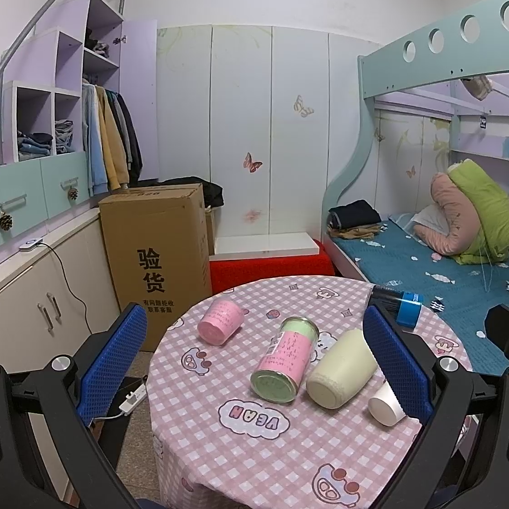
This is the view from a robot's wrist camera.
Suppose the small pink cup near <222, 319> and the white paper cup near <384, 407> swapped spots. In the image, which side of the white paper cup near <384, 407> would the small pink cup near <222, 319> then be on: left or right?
Right.
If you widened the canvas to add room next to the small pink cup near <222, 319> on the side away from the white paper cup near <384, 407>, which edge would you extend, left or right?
Left.
